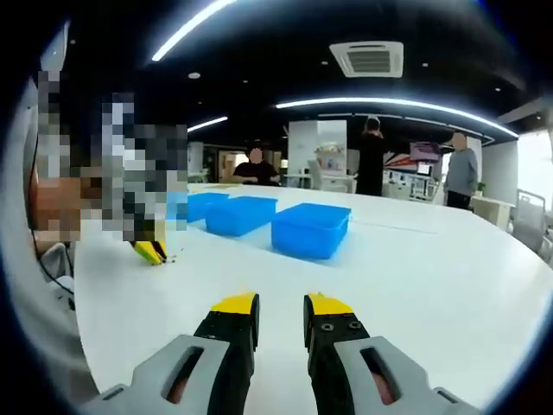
Q: For the bins located at (311, 229) and the surface at (219, 318), which is farther from the camera?
A: The bins located at (311, 229)
Q: how far the resistors located at (172, 259) from the bins located at (311, 229)
A: 23.0 centimeters
Q: Is the separation between the surface at (397, 75) and the camera under 100 centimeters? Yes or no?
A: No
Q: At what distance from the camera does the surface at (402, 323) appear?
A: 12.6 centimeters
Q: How far away from the viewer does the resistors located at (172, 259) sit?
A: 25.0 centimeters
Q: What's the z-distance of the surface at (173, 300) from the camera?
A: 16.1 centimeters
Q: From the viewpoint of this shot, is the surface at (320, 134) under 200 centimeters away? Yes or no?
A: No
Q: Tell me how far into the scene the surface at (334, 218) sits, measured from the camera.
A: 41.1 centimeters
